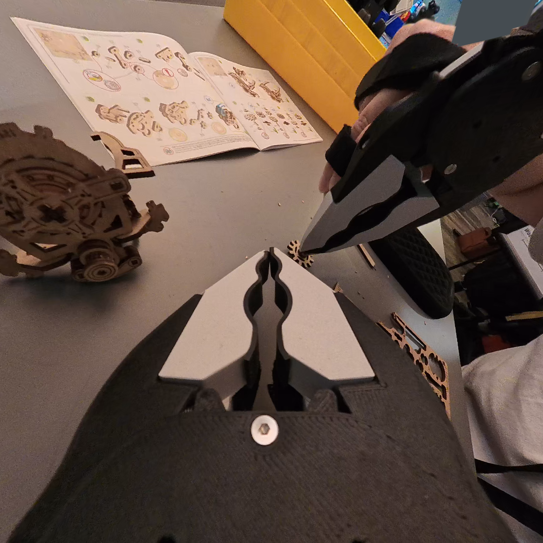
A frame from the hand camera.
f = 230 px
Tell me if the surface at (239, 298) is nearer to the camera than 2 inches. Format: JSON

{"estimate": false}

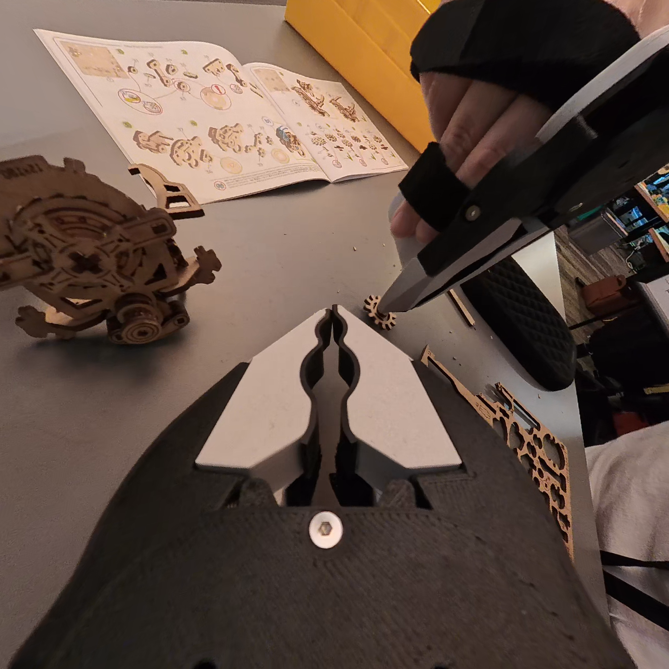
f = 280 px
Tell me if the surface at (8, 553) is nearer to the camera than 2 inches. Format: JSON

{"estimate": false}

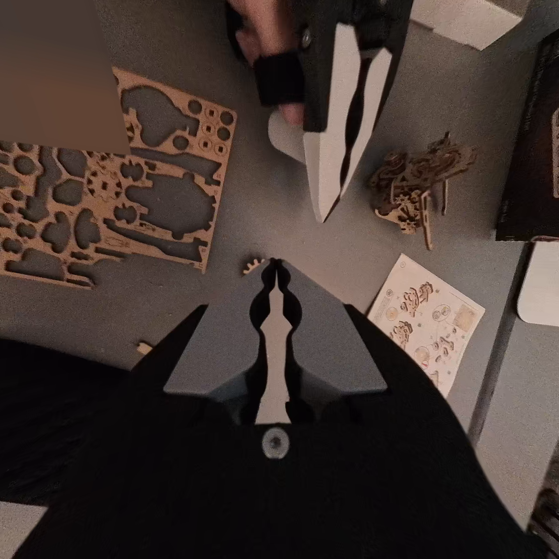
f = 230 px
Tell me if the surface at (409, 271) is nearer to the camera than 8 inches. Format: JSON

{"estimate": false}

